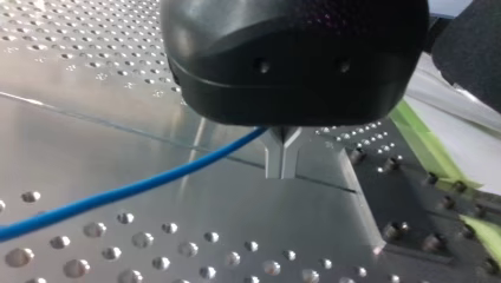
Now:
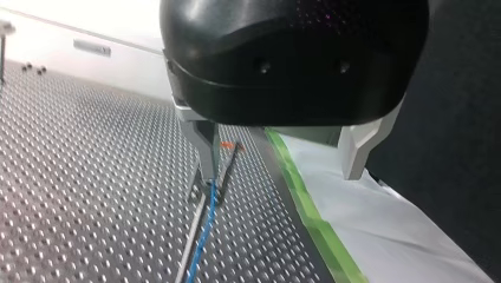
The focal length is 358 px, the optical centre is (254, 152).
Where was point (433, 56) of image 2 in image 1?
out of view
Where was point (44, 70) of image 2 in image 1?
out of view
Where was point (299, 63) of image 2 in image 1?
on the gripper
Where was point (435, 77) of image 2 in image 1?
out of view
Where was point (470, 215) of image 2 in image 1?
out of view
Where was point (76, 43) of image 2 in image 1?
out of view
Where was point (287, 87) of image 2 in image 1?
on the gripper
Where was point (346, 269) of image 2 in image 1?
[416, 129]
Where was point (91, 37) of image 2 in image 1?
out of view
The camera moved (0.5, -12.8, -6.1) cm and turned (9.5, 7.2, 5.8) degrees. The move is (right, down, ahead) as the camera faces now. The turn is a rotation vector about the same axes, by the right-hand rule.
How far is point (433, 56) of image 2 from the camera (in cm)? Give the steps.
Same point in image 1: out of view, so can't triangulate
Depth: about 86.2 cm
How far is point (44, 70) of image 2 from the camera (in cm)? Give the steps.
Same point in image 1: out of view, so can't triangulate
Depth: about 81.8 cm
